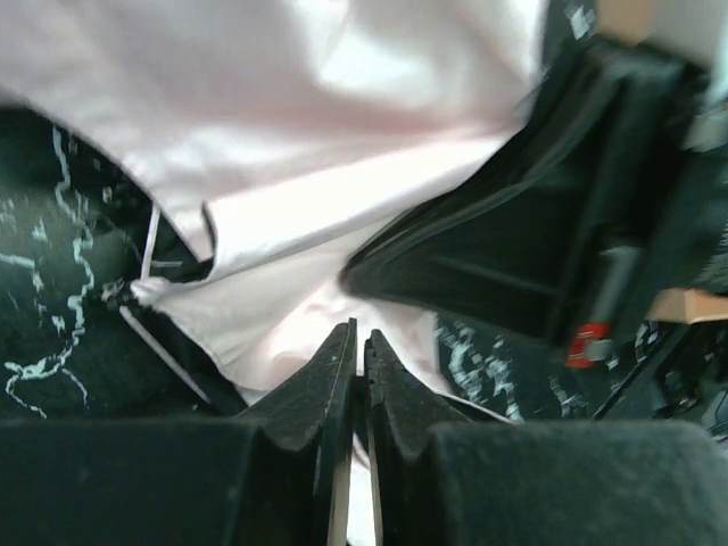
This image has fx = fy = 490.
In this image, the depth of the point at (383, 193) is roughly 14.1 centimetres.
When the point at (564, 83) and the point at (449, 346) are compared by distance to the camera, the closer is the point at (564, 83).
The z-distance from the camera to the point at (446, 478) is 3.9 centimetres.
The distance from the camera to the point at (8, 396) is 14.9 centimetres.
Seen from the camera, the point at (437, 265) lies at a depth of 18.5 centimetres.
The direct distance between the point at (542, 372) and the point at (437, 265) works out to 15.0 centimetres.
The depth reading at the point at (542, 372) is 29.5 centimetres.
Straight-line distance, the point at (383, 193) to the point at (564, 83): 7.0 centimetres.
